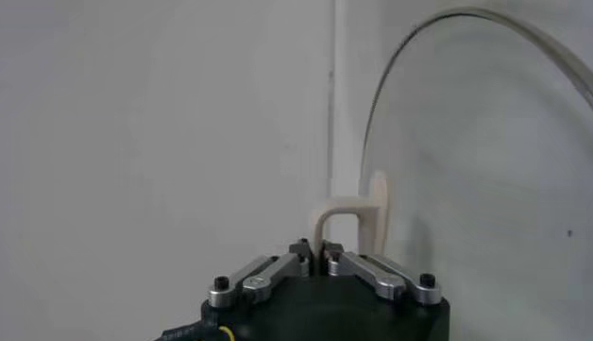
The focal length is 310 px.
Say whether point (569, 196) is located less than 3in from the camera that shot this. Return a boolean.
False
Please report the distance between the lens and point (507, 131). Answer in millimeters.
138mm.
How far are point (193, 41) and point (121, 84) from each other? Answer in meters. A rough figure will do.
0.12m.
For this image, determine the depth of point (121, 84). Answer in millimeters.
431mm.
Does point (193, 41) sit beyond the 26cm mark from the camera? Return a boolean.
True
